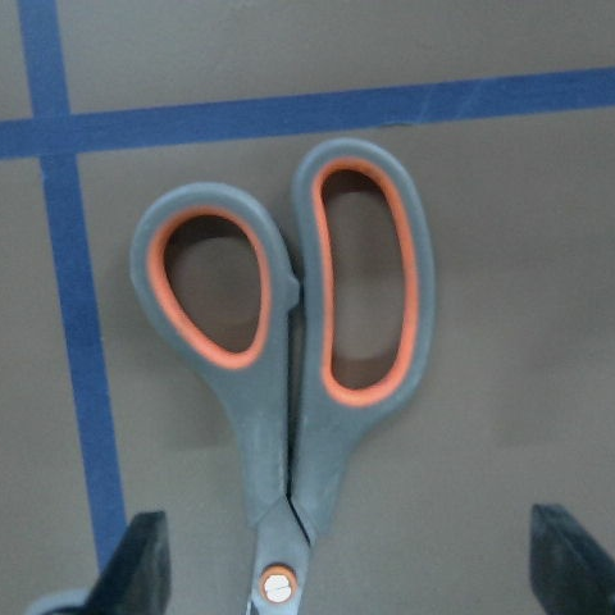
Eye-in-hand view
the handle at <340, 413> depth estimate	6.2 in.
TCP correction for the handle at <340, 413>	Left 0.1 in / up 1.2 in.
